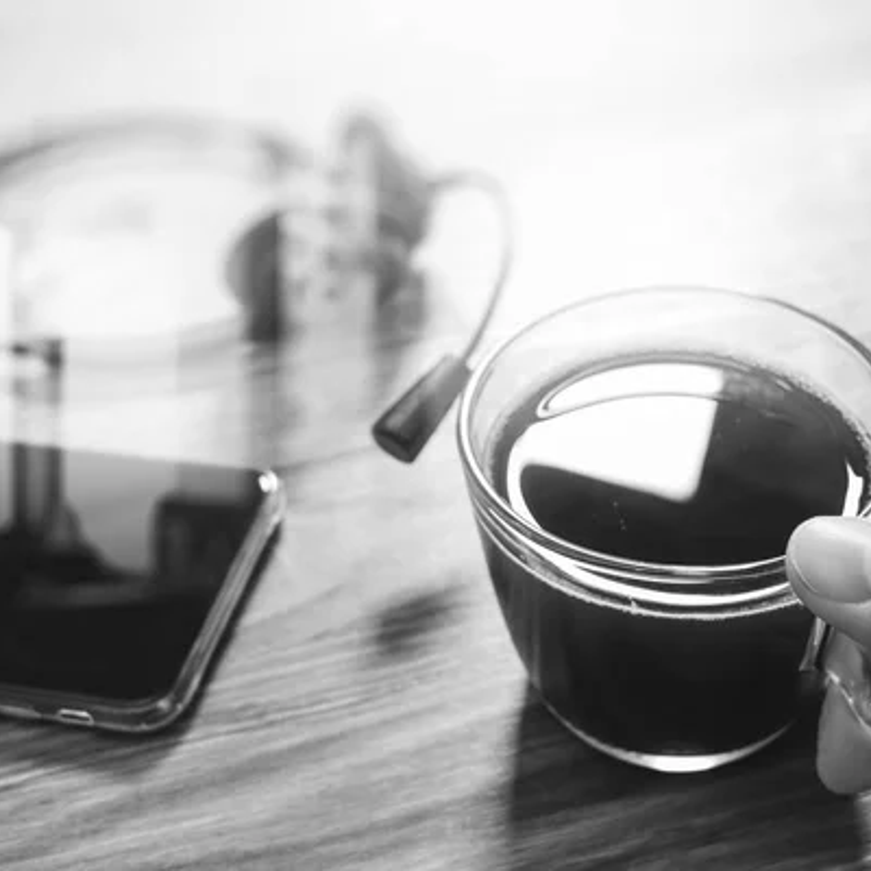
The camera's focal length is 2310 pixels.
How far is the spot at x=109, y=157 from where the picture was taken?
615 mm
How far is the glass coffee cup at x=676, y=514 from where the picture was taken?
425 mm
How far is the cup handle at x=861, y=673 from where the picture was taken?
413 mm
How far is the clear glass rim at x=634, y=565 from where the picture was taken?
390 mm
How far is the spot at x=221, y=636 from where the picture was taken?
465 mm
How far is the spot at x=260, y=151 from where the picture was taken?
626 mm
